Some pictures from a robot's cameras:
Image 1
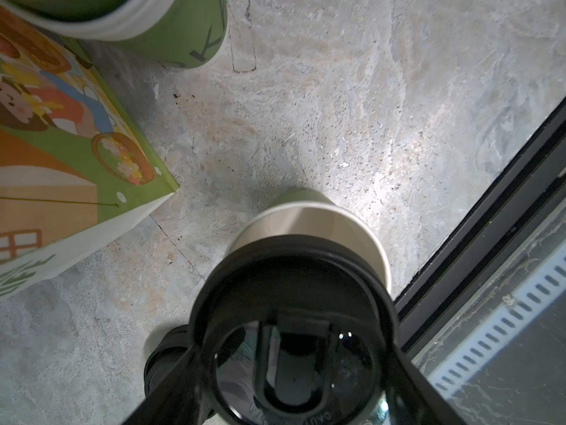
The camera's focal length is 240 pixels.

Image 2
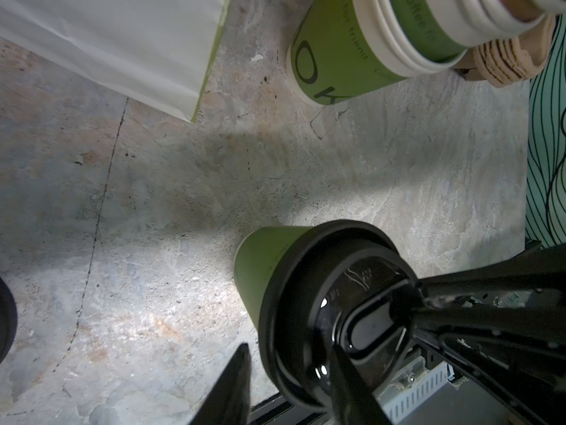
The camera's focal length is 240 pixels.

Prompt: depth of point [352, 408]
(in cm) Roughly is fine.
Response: 6

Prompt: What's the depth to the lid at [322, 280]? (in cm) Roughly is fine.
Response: 10

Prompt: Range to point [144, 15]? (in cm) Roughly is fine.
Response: 8

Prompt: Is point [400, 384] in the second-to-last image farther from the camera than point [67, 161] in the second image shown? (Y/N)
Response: N

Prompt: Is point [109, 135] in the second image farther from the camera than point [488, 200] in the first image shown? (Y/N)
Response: N

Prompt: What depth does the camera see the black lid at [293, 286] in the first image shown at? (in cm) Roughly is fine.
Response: 8

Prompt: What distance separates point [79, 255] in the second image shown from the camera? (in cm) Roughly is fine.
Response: 16

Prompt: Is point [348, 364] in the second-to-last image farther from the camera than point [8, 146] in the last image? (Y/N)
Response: N

